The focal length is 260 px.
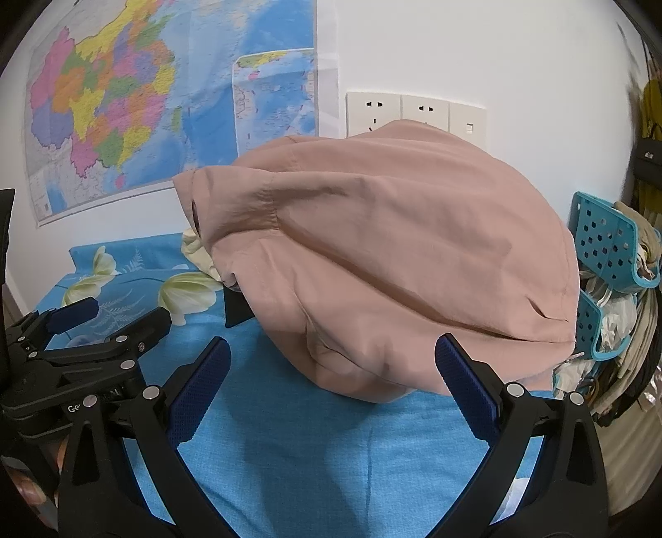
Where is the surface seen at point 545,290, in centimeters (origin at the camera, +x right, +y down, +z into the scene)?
(18.6, 1.7, 17.0)

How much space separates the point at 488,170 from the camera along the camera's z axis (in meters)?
0.195

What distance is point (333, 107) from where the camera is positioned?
0.330 meters

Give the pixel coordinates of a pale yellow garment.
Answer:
[199,252]

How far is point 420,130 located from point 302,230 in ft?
0.727

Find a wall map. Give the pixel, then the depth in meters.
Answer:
(145, 107), 0.293 meters

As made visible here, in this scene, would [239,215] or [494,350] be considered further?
[239,215]

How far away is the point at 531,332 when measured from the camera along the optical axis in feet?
0.562

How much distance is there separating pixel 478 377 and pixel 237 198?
24.6cm

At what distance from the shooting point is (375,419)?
20.0 centimetres

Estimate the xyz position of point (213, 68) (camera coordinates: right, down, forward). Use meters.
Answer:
(-0.194, -0.324, 0.279)

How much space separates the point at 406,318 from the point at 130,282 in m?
0.503

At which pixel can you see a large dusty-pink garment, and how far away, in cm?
[393, 256], 19.5 cm

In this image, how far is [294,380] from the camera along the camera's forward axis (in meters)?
0.240

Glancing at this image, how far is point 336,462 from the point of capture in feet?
0.544

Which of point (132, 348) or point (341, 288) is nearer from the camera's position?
point (132, 348)

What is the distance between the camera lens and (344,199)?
19.8 centimetres

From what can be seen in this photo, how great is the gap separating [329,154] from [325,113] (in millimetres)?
143

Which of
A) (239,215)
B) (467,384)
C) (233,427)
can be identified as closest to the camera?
(467,384)

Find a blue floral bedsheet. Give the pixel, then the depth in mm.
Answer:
(310,455), 171 mm

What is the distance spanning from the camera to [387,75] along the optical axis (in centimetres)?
29.6
